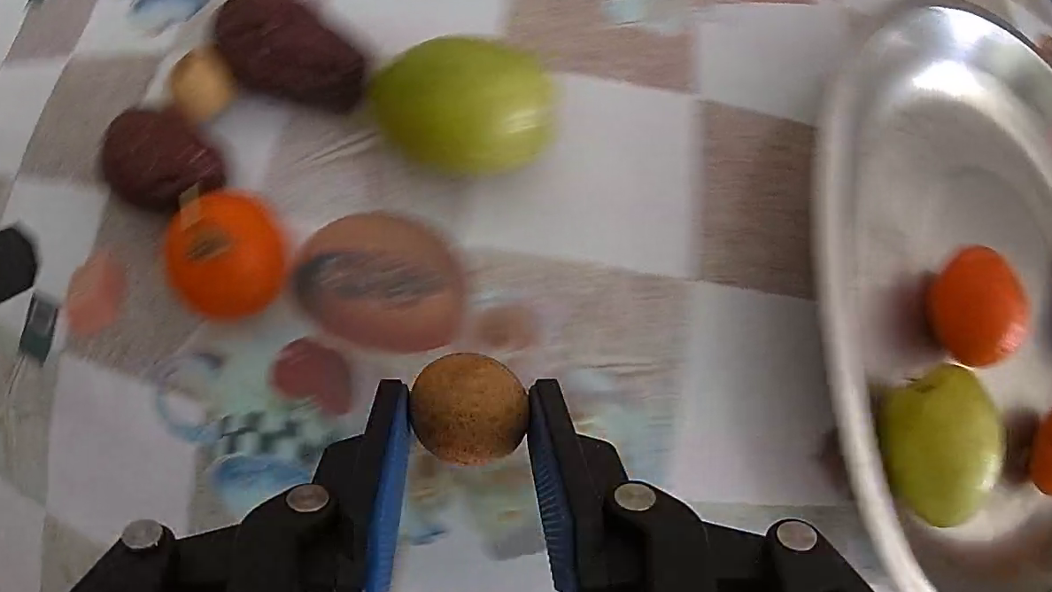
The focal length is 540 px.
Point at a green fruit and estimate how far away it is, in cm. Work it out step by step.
Location: (467, 105)
Opposite edges: (372, 105), (553, 105)
Span in pixels = 553 - 372 = 181 px
True span ≈ 4.8 cm
Depth = focal length * true span / span in pixels = 540 * 4.8 / 181 = 14.3 cm
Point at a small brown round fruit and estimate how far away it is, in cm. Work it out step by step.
Location: (467, 401)
Opposite edges: (469, 353), (469, 463)
Span in pixels = 463 - 353 = 110 px
True span ≈ 2.4 cm
Depth = focal length * true span / span in pixels = 540 * 2.4 / 110 = 11.8 cm
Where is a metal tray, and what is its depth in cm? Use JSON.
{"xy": [895, 169], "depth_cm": 14.7}
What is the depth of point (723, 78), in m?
0.16
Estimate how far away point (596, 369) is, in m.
0.14
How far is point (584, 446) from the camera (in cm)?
9.4
